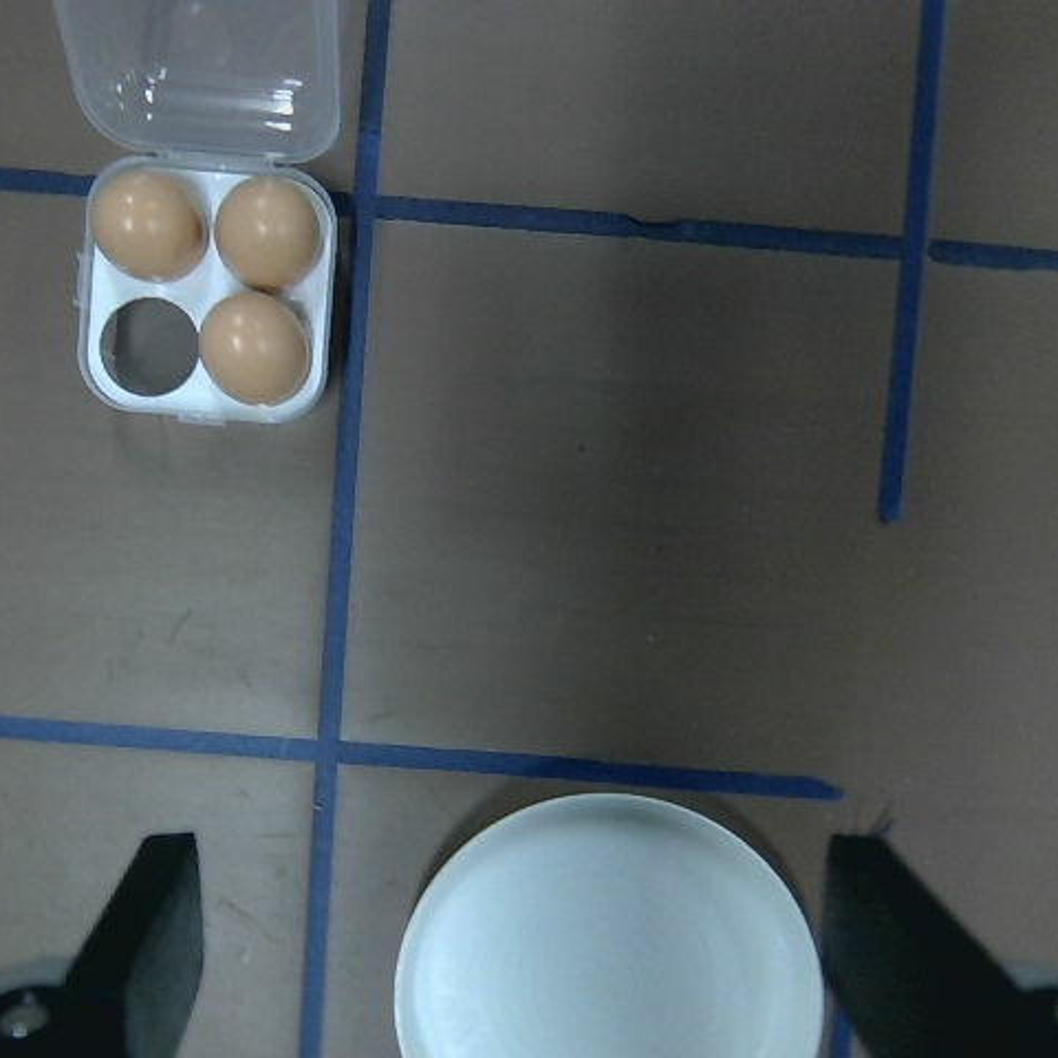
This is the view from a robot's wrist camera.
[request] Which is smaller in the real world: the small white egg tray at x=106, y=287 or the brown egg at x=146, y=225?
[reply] brown egg
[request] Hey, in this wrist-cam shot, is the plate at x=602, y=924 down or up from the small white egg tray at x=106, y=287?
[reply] down
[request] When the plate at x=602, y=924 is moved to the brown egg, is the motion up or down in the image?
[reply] up
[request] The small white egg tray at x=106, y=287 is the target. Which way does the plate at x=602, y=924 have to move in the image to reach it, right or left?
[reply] left
